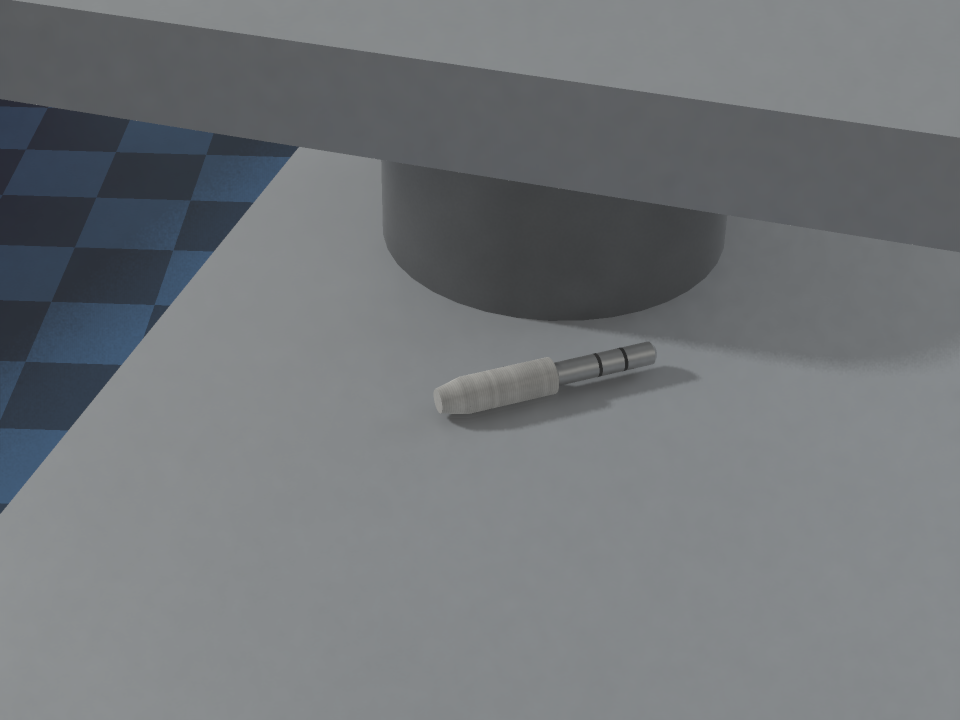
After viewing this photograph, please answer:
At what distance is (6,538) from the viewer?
41.5 centimetres

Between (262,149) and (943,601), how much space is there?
0.984 feet

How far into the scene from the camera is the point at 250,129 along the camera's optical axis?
0.227 m

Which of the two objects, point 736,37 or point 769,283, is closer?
point 736,37

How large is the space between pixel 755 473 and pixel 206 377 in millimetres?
147

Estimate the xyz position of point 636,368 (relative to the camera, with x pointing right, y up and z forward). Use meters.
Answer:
(0.042, -0.002, 0.475)

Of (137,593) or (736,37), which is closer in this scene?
(736,37)

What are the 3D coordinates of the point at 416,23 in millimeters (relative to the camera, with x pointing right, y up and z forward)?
(-8, 43, 223)

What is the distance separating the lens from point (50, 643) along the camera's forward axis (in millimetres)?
387

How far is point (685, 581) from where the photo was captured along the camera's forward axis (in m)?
0.406

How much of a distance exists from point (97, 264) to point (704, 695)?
25.6 centimetres

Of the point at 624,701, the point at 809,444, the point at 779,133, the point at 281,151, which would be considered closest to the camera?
the point at 779,133

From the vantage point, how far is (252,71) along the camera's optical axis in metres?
0.222

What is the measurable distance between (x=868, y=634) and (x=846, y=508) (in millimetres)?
44

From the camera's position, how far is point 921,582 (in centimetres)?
40.7

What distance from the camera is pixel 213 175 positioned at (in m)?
0.588

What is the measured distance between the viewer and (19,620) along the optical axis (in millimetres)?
393

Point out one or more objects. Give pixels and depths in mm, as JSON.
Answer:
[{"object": "plug", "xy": [535, 379], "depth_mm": 457}]
